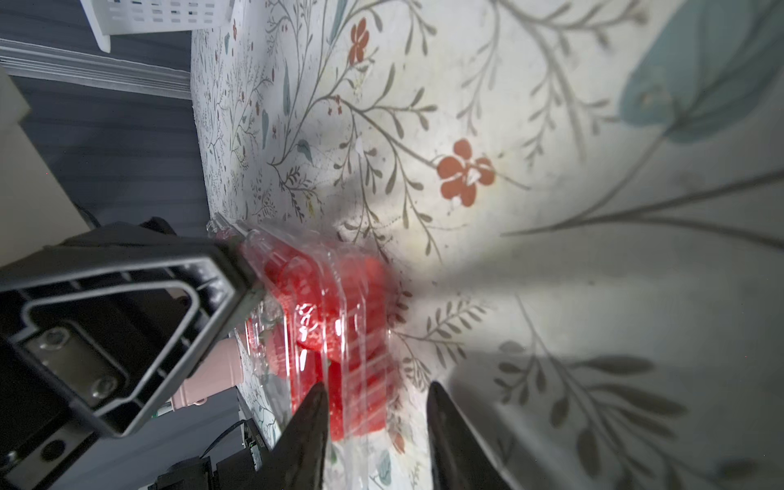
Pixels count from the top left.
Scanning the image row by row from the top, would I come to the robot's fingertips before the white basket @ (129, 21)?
No.
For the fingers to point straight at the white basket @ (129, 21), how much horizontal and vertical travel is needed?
You point straight at the white basket after moving 22.0 cm left and 14.1 cm up.
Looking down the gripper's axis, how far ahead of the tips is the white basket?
The along-axis distance from the fingertips to the white basket works out to 22.8 cm.
